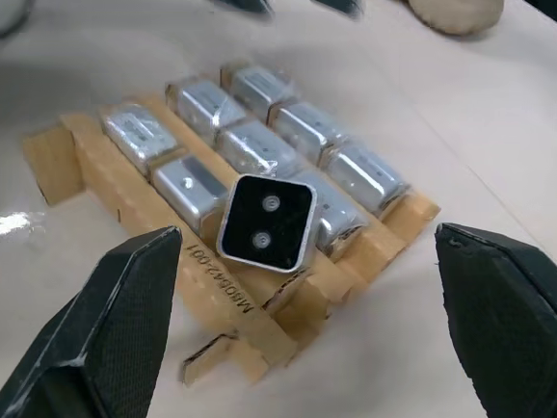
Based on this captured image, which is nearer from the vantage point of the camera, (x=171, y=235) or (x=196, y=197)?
(x=171, y=235)

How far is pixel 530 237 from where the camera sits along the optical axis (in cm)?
28.1

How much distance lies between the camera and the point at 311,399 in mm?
185

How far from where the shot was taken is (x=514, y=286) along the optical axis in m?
0.068

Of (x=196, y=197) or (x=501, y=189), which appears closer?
(x=196, y=197)

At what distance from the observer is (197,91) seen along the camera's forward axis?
232 millimetres

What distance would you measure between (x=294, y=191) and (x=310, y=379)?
96mm

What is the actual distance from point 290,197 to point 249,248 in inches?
1.16

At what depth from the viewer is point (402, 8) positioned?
1.607 feet

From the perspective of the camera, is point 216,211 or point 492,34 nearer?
point 216,211

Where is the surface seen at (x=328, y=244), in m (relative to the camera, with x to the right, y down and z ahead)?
(0.025, 0.018, 0.193)

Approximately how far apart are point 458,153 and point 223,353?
10.29 inches

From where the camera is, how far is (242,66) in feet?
0.862

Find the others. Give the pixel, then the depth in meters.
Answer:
(265, 222), 0.173 meters

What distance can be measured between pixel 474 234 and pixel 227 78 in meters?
0.217

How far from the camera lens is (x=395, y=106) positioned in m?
0.355

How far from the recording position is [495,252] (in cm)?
7.5

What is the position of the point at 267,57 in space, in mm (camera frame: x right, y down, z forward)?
(-11, -146, 366)
